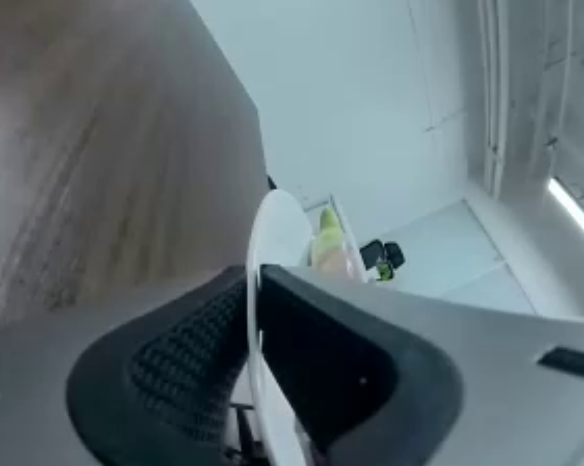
- Need depth of the surface at (514, 200) from the camera.
- 429 centimeters
- Estimate depth: the surface at (400, 130).
- 352 centimeters
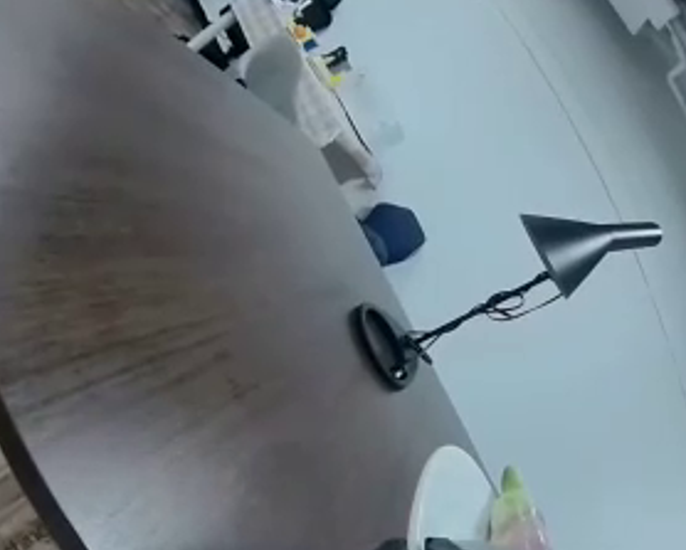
- Need depth of the surface at (341, 257) from the camera.
- 63 centimeters
- Estimate depth: the surface at (477, 294).
- 251 centimeters
